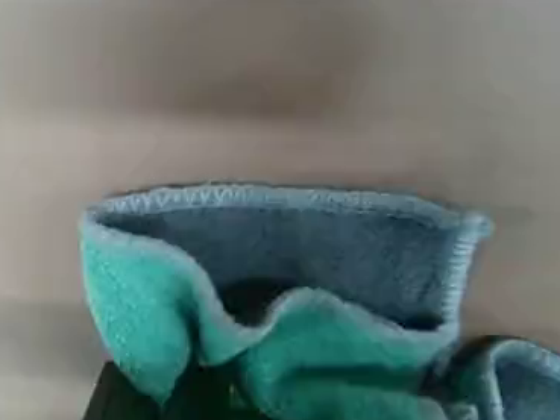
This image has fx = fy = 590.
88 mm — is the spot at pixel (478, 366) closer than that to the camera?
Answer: nope
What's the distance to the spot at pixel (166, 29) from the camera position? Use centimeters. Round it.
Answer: 14 cm
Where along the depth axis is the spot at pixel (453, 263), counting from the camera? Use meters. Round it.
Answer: 0.16 m
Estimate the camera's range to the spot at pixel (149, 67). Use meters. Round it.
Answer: 0.14 m
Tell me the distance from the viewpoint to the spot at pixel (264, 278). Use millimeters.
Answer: 163 mm
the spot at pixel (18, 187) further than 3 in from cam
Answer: yep
